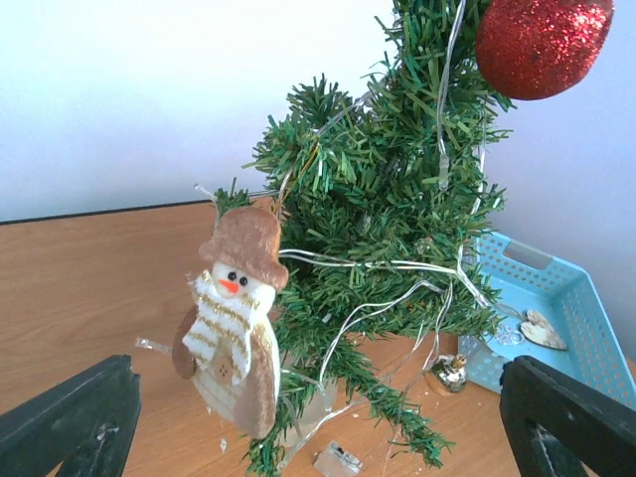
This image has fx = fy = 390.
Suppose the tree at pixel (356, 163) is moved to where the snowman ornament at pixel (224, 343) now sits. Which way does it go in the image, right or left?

Left

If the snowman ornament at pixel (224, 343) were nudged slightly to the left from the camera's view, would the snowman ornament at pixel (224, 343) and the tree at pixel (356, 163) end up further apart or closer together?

Further apart

